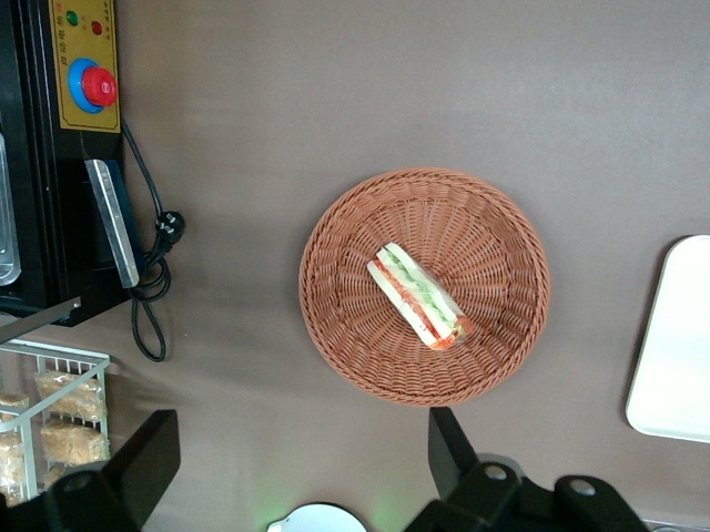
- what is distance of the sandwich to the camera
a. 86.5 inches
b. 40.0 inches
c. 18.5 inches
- c
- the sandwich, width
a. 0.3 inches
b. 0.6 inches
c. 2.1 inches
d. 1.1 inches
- c
